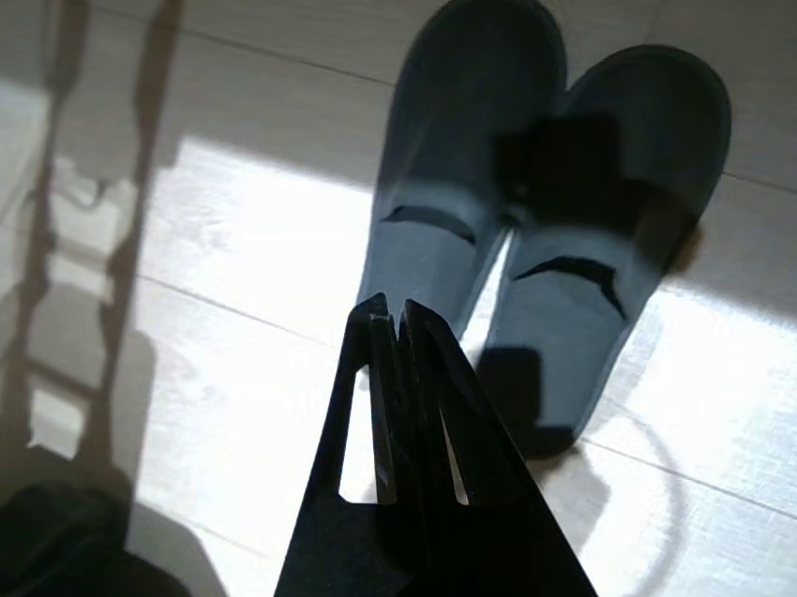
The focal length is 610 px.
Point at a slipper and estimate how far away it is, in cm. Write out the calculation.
Pixel: (627, 156)
Endpoints: (524, 208), (658, 283)
Span in pixels = √((658 − 524)² + (283 − 208)²) = 154 px
Actual span ≈ 9.5 cm
Distance = focal length × actual span ÷ span in pixels = 610 × 9.5 ÷ 154 = 37.6 cm
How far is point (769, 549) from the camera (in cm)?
40.3
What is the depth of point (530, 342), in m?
0.40
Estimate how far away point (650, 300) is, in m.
0.40
